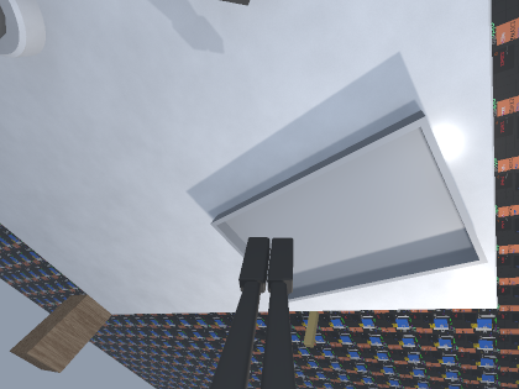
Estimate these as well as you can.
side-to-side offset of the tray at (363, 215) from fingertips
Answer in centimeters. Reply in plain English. Just about 8.4 cm to the right.
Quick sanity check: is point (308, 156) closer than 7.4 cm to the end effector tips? no
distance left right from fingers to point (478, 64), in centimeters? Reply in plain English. Close to 14.0 cm to the right.
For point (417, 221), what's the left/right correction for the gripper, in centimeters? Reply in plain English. Approximately 13.6 cm to the right.
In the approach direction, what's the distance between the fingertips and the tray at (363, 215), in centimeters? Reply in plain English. That'd be 12.7 cm.
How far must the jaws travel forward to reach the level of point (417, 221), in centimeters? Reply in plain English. 11.5 cm forward.
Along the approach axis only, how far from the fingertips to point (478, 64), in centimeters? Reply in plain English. Around 11.7 cm to go.
